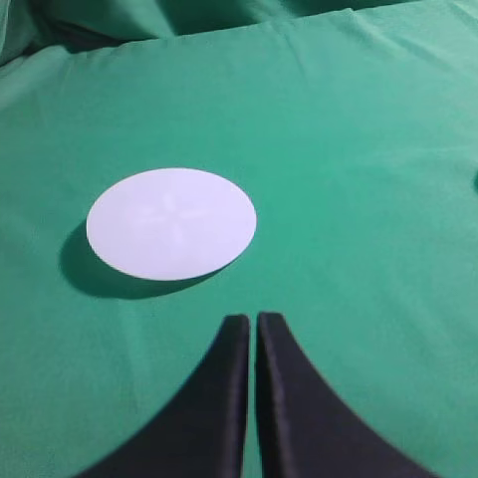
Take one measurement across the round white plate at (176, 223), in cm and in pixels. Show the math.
Actual size ~ 11.6 cm
Edges: (87, 224), (255, 224)
Apparent size = 255 - 87 = 168 px
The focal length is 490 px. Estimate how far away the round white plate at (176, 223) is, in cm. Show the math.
Distance = focal length * actual size / apparent size = 490 * 11.6 / 168 = 33.8 cm
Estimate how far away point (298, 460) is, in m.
0.06
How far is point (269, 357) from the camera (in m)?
0.09
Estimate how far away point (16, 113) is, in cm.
51.8
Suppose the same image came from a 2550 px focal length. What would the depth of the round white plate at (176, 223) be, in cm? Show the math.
Distance = focal length * actual size / apparent size = 2550 * 11.6 / 168 = 176.1 cm
